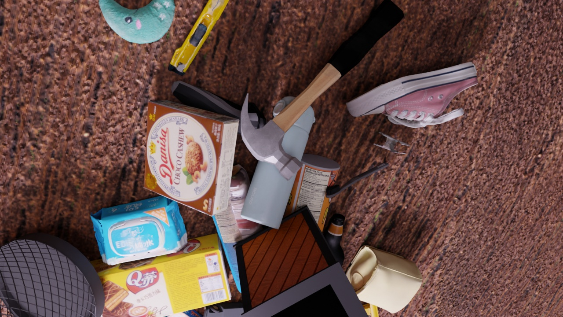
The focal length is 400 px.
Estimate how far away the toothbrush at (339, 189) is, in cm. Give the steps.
Edges: (325, 194), (387, 163)
Physical span parallel to the image plane ≈ 12.1 cm
Span in pixels = sqrt((387 - 325)^2 + (194 - 163)^2) = 69 px
Distance = focal length * physical span / span in pixels = 400 * 12.1 / 69 = 70.1 cm
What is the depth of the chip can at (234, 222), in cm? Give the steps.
Edges: (236, 165), (240, 292)
Physical span parallel to the image plane ≈ 22.0 cm
Span in pixels = sqrt((240 - 236)^2 + (292 - 165)^2) = 127 px
Distance = focal length * physical span / span in pixels = 400 * 22.0 / 127 = 69.3 cm
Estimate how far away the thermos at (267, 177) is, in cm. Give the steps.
Edges: (293, 97), (252, 221)
Physical span parallel to the image plane ≈ 20.9 cm
Span in pixels = sqrt((293 - 252)^2 + (221 - 97)^2) = 131 px
Distance = focal length * physical span / span in pixels = 400 * 20.9 / 131 = 63.8 cm
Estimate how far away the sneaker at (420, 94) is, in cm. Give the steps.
Edges: (348, 112), (477, 83)
Physical span parallel to the image plane ≈ 22.0 cm
Span in pixels = sqrt((477 - 348)^2 + (112 - 83)^2) = 132 px
Distance = focal length * physical span / span in pixels = 400 * 22.0 / 132 = 66.7 cm
